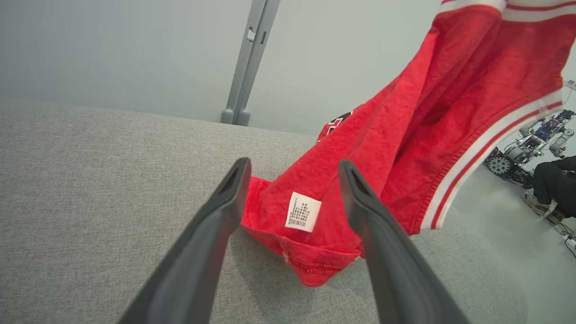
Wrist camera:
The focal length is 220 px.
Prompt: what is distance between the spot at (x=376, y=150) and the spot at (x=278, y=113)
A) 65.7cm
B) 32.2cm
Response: A) 65.7cm

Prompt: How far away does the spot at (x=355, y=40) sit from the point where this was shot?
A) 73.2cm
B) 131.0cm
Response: A) 73.2cm

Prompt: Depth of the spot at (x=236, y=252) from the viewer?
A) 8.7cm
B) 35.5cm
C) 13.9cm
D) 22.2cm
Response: D) 22.2cm

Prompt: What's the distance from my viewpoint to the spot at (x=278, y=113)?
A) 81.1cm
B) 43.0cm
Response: A) 81.1cm

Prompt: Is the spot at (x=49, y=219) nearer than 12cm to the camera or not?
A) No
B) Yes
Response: A) No

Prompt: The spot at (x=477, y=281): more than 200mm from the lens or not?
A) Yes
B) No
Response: A) Yes

